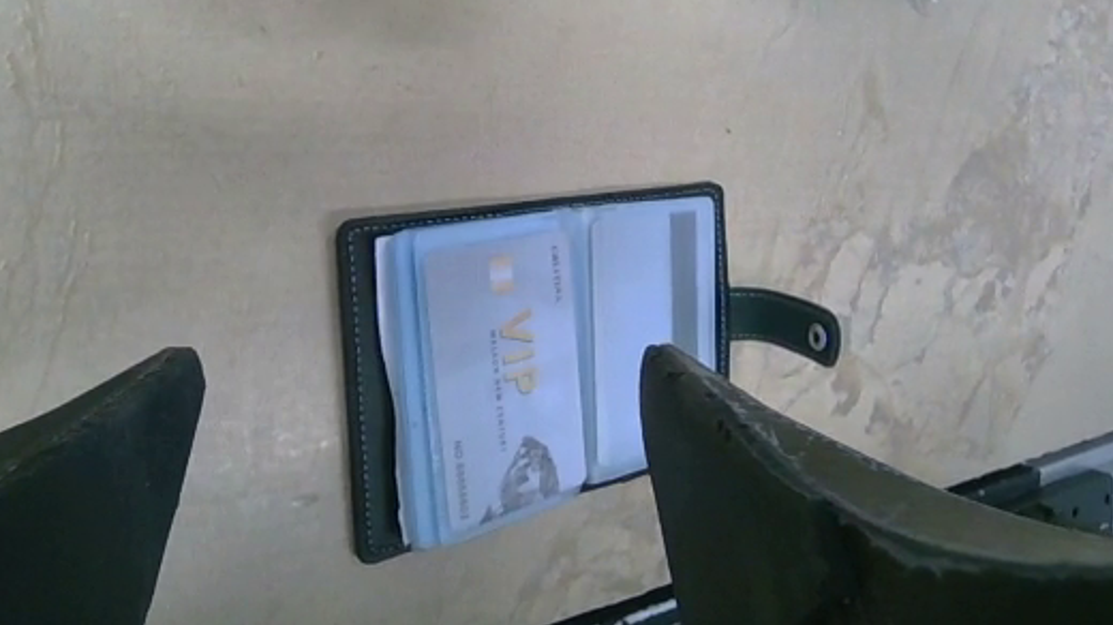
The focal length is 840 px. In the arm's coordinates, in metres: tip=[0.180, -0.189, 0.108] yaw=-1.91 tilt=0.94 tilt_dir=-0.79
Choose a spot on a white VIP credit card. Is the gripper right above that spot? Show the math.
White VIP credit card: pixel (499, 298)
Spot straight below the gripper: (255, 311)
Offset right in the image ≈ 0.072 m
Offset up in the image ≈ 0.001 m
Image right, in the arm's axes = (cos(yaw), sin(yaw)) = (cos(-1.91), sin(-1.91)) = (-0.333, -0.943)
Image up, in the arm's axes = (-sin(yaw), cos(yaw)) = (0.943, -0.333)
Move = offset right × image right + offset up × image up = 0.072 × (-0.333, -0.943) + 0.001 × (0.943, -0.333) = (-0.023, -0.068) m
Goal = tip + move = (0.180, -0.189) + (-0.023, -0.068) = (0.157, -0.257) m
Distance to move = √((-0.023)² + (-0.068)²) = 0.072 m
Lined up (within 0.02 m)? 0.072 ≥ 0.02, so no
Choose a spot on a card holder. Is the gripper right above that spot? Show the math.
Card holder: pixel (636, 255)
Spot straight below the gripper: (255, 311)
Offset right in the image ≈ 0.130 m
Offset up in the image ≈ 0.012 m
Image right, in the arm's axes = (cos(yaw), sin(yaw)) = (cos(-1.91), sin(-1.91)) = (-0.333, -0.943)
Image up, in the arm's axes = (-sin(yaw), cos(yaw)) = (0.943, -0.333)
Move = offset right × image right + offset up × image up = 0.130 × (-0.333, -0.943) + 0.012 × (0.943, -0.333) = (-0.032, -0.127) m
Goal = tip + move = (0.180, -0.189) + (-0.032, -0.127) = (0.148, -0.316) m
Distance to move = √((-0.032)² + (-0.127)²) = 0.131 m
Lined up (within 0.02 m)? 0.131 ≥ 0.02, so no
